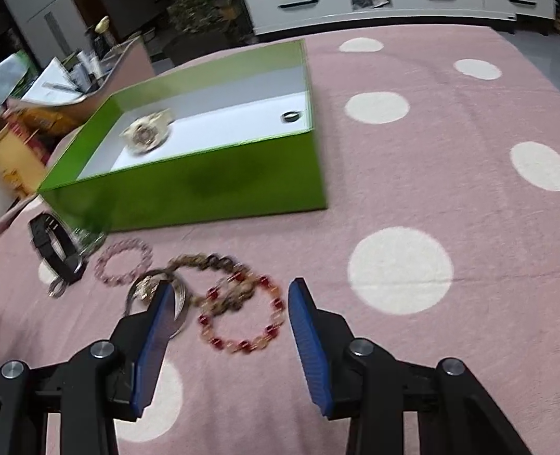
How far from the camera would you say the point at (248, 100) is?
15.3 inches.
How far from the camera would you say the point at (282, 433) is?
6.1 inches.
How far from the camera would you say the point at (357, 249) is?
8.8 inches.
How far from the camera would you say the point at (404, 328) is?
7.1 inches.
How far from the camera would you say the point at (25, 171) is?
14.9 inches.
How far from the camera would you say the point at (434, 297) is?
7.3 inches.
